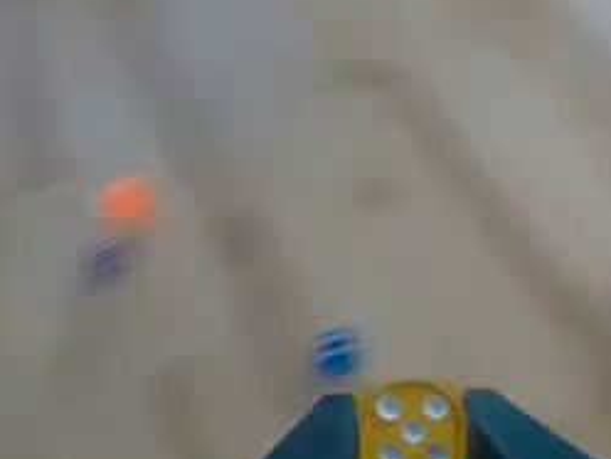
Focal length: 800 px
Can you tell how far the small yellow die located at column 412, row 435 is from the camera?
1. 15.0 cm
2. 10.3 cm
2

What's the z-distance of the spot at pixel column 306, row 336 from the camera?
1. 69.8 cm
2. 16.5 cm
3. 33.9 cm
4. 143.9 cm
3

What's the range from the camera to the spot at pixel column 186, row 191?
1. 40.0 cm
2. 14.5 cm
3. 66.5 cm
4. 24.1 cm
1

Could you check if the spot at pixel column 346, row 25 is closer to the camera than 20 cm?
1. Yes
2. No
2

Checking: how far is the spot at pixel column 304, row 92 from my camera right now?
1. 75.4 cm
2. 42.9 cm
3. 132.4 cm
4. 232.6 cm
2

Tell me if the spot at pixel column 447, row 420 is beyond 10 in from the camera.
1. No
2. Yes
1

